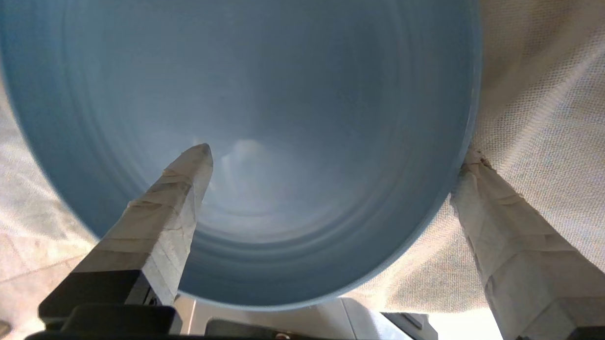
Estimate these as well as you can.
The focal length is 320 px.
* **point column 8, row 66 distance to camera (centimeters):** 13.0
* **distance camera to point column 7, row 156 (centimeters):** 18.3
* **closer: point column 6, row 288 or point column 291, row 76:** point column 291, row 76
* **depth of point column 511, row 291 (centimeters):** 7.7
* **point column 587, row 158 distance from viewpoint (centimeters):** 9.6
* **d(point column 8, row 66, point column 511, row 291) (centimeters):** 19.6
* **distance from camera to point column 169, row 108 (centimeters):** 14.0
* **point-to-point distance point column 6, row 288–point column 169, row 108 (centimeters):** 140.4
